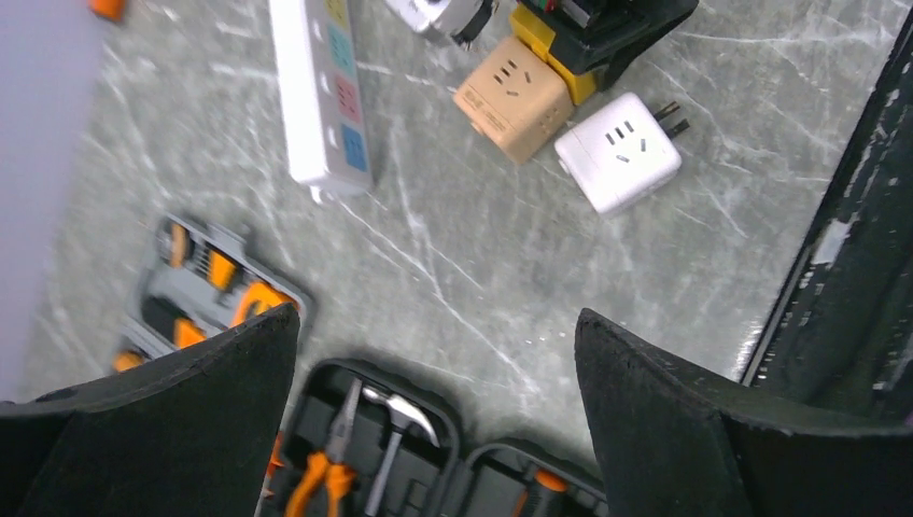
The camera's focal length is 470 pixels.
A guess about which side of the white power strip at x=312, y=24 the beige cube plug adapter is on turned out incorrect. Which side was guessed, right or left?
left

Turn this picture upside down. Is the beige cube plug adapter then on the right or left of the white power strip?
left

